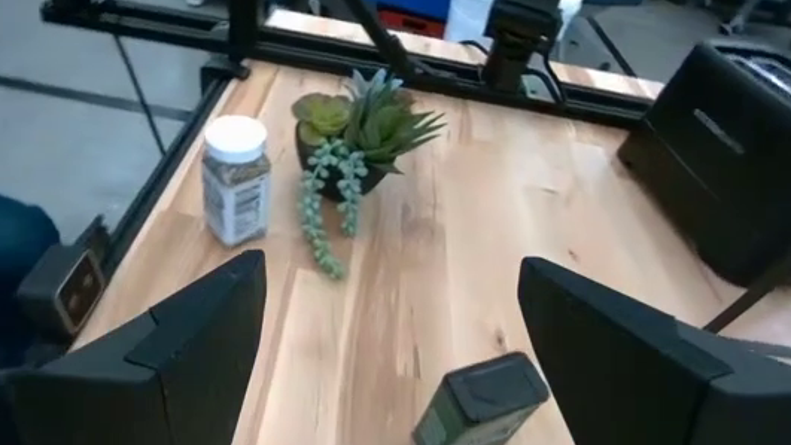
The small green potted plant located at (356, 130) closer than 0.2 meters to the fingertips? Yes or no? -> no
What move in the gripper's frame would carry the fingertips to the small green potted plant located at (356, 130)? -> left by 0.006 meters, down by 0.043 meters and forward by 0.323 meters
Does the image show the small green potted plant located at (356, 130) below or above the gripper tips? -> above
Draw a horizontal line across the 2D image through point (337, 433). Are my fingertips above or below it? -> above
